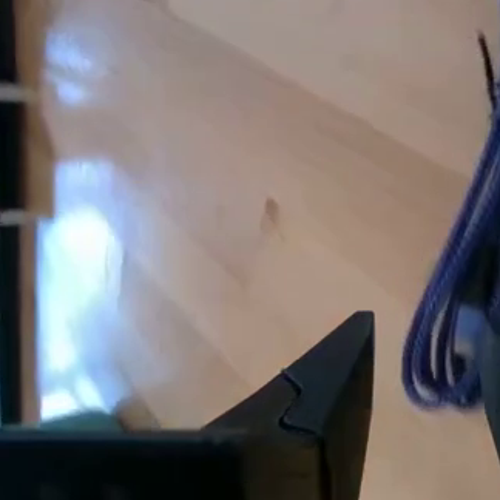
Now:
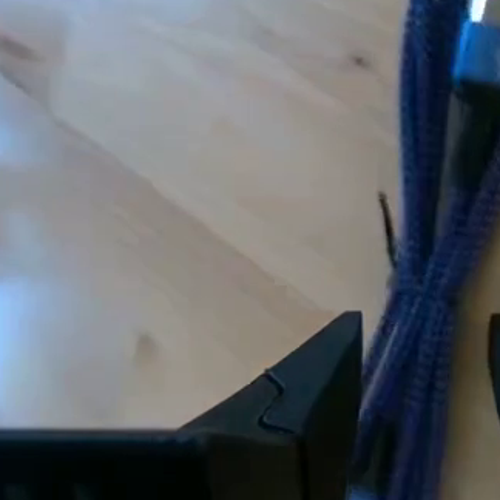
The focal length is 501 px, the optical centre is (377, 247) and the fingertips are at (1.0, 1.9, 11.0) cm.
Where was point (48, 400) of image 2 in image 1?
[195, 270]
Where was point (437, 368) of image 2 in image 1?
out of view
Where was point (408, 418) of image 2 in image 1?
out of view
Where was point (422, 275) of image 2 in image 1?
out of view
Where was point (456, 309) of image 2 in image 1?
out of view
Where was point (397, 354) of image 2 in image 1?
[498, 180]
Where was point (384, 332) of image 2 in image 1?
[486, 165]
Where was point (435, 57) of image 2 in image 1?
out of view
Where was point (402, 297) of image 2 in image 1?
out of view
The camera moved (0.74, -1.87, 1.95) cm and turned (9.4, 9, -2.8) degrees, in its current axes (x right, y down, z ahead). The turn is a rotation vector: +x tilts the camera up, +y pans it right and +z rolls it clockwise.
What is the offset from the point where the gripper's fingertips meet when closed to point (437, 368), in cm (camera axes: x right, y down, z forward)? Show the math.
Match in image 1: out of view, so can't triangulate
Estimated depth ~ 11.1 cm
Right of the camera = (x - centre x) * depth / focal length = (437 - 377) * 11.1 / 501 = 1.3 cm
Down from the camera = (y - centre y) * depth / focal length = (368 - 247) * 11.1 / 501 = 2.7 cm
Offset = (right, down, depth) - fingertips = (1.3, 2.7, 11.1) - (1.0, 1.9, 11.0) = (0.3, 0.8, 0.1) cm
Would the fingertips close on that exact spot? yes
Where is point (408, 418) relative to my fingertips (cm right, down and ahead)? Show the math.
Match in image 1: out of view, so can't triangulate
Estimated depth ~ 11.2 cm
Right of the camera = (x - centre x) * depth / focal length = (408 - 377) * 11.2 / 501 = 0.7 cm
Down from the camera = (y - centre y) * depth / focal length = (418 - 247) * 11.2 / 501 = 3.8 cm
Offset = (right, down, depth) - fingertips = (0.7, 3.8, 11.2) - (1.0, 1.9, 11.0) = (-0.3, 1.9, 0.2) cm
Would the fingertips close on that exact spot? no
